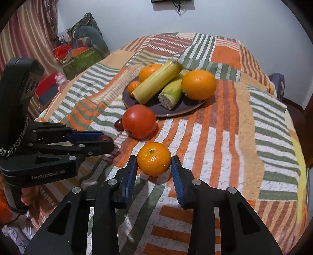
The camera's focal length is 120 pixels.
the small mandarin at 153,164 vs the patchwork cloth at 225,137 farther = patchwork cloth
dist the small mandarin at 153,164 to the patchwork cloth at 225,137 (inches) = 5
